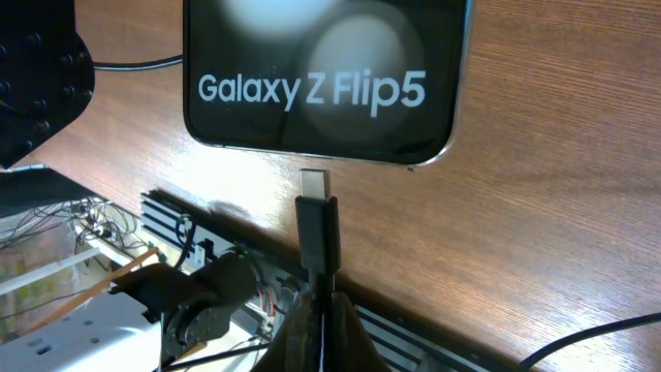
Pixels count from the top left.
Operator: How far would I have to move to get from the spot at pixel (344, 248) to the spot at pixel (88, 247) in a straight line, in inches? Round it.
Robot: 113 inches
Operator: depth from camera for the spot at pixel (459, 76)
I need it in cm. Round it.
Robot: 6 centimeters
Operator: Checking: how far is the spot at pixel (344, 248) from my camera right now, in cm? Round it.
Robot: 37 centimeters
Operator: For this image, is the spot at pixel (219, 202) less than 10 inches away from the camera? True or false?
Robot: false
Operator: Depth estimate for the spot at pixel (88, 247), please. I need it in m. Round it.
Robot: 2.52 meters
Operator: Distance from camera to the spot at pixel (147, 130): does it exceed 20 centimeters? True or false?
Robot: true
